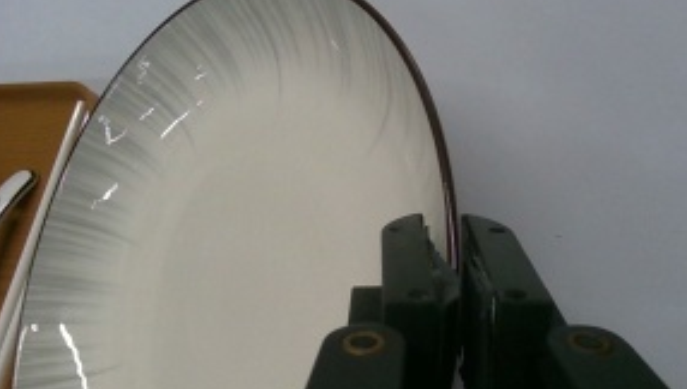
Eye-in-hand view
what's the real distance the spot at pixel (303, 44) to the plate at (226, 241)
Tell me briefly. Roughly 70 mm in a straight line.
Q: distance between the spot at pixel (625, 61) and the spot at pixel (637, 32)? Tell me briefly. It comes to 8 mm.
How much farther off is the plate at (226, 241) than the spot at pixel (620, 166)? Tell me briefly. by 61 mm
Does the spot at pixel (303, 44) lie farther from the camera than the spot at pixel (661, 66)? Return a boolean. True
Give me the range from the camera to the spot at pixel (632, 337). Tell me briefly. Approximately 108 mm.
